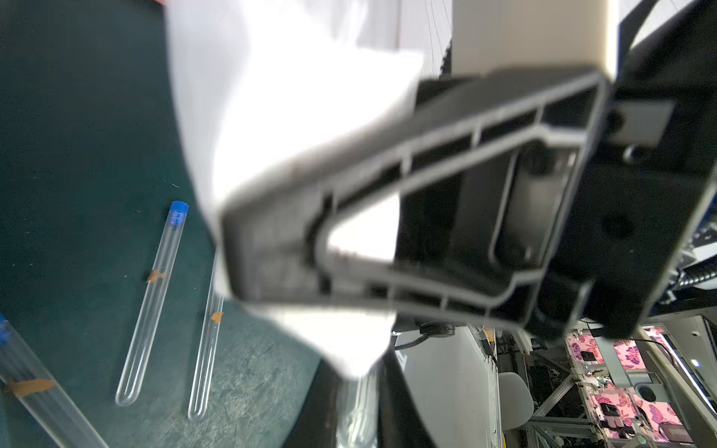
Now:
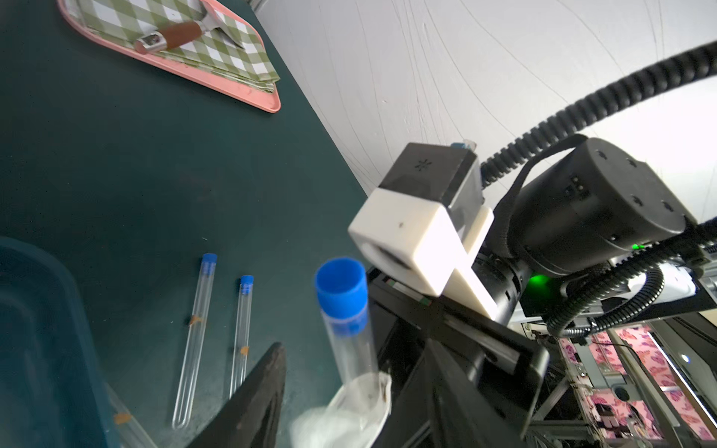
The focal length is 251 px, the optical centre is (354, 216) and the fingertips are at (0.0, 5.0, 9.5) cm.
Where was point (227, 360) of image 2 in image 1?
[196, 327]
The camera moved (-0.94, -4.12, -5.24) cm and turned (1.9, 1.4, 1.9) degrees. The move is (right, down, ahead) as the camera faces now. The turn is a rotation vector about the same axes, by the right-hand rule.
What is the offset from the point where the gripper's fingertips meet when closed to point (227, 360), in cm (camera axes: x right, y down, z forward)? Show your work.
Same point in image 1: (196, 327)
Lens distortion: small
Corrected for the turn = (196, 327) rotated by (-1.9, -1.4, -1.9) degrees = (189, 344)
Shift in x = 189 - 227 = -38 px
Pixels from centre = 189 - 354 = -165 px
Depth = (focal length * move right - pixels from centre * move ahead) / shift = (251 * (-0.94) - (-165) * (-5.24)) / (-38) = (-235.94 - 864.6) / (-38) = -1100.54 / (-38) = 29.0 cm
Right of the camera ~ -14.7 cm
Down from the camera ~ 15.6 cm
From the fingertips = (right, down, depth) - fingertips = (-14.7, 15.6, 29.0) - (0.0, 5.0, 9.5) = (-14.7, 10.6, 19.5) cm
Would closing now pinch that exact spot? no
